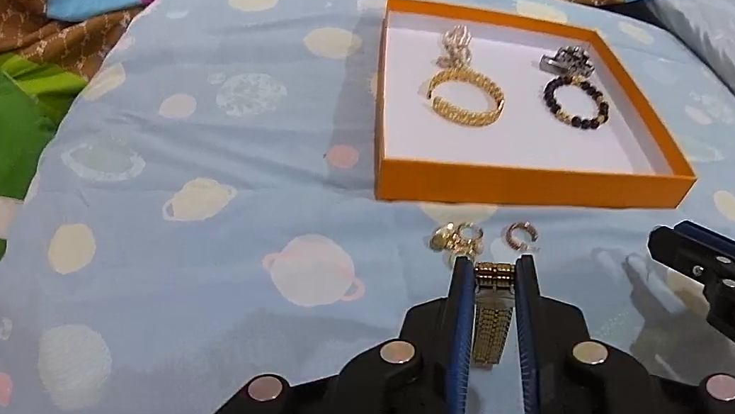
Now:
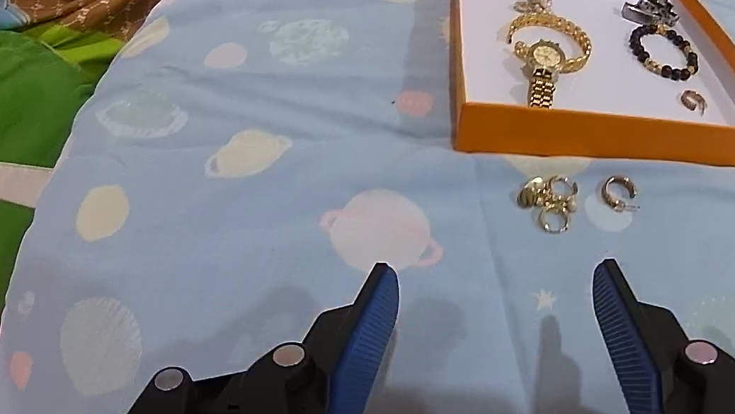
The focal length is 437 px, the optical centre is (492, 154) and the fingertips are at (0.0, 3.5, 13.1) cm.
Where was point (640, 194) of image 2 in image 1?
[541, 237]
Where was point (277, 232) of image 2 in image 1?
[226, 271]
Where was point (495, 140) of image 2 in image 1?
[412, 190]
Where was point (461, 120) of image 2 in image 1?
[382, 173]
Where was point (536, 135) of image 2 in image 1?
[448, 185]
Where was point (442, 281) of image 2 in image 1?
[363, 313]
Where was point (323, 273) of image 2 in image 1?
[265, 307]
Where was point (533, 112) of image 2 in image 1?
[446, 165]
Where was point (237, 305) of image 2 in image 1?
[195, 334]
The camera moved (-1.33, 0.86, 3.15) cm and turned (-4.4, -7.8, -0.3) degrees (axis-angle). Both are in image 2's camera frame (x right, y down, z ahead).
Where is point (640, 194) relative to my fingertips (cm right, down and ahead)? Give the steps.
Same point in image 1: (541, 237)
Lens distortion: too large to triangulate
Depth by eye ≈ 21.3 cm
Right of the camera ≈ 7.5 cm
Down from the camera ≈ 2.0 cm
Offset = (right, down, depth) - fingertips = (7.5, 2.0, 21.3) - (0.0, 3.5, 13.1) = (7.5, -1.5, 8.2) cm
Between the fingers? no
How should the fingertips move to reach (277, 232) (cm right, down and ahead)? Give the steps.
Same point in image 1: (226, 271)
Lens distortion: too large to triangulate
Depth by eye ≈ 16.6 cm
Right of the camera ≈ -9.1 cm
Down from the camera ≈ 3.3 cm
Offset = (right, down, depth) - fingertips = (-9.1, 3.3, 16.6) - (0.0, 3.5, 13.1) = (-9.1, -0.2, 3.5) cm
Between the fingers? no
